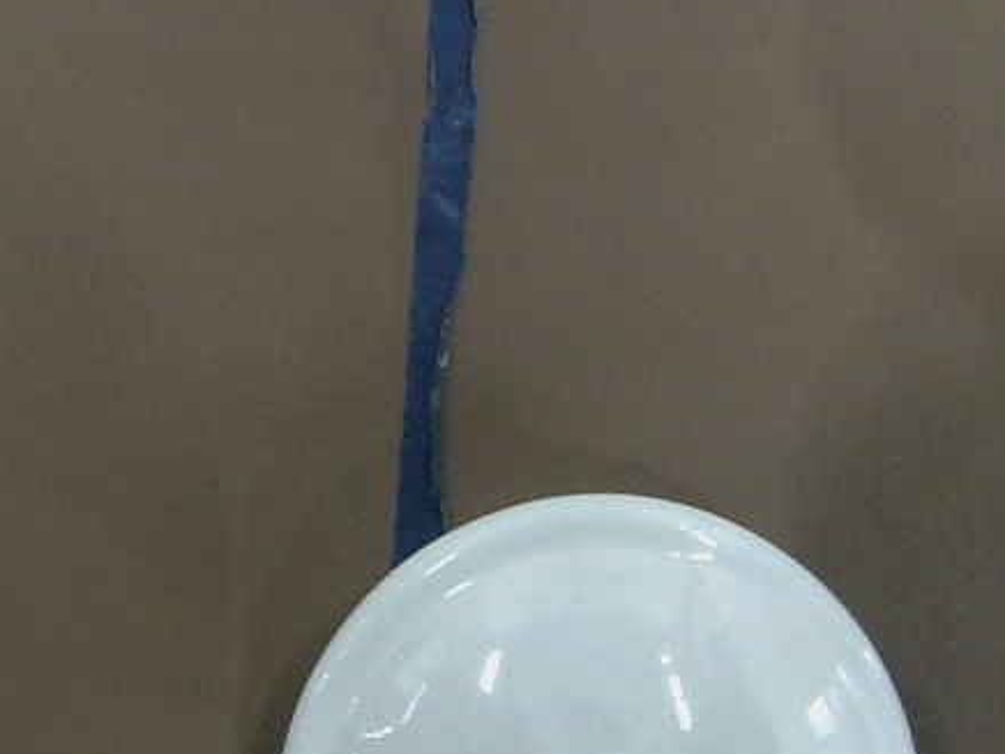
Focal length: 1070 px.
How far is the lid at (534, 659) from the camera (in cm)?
17.6
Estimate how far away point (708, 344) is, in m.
0.194
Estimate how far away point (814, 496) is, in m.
0.194
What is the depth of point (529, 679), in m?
0.175
